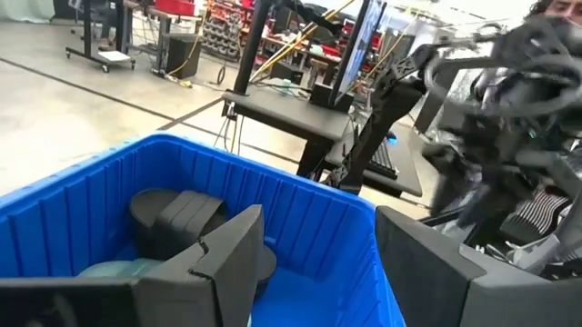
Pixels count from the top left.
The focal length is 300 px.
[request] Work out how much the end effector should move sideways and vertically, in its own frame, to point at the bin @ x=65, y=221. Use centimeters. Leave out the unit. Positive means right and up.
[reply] (-30, -13)
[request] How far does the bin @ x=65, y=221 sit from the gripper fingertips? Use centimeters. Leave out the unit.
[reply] 39
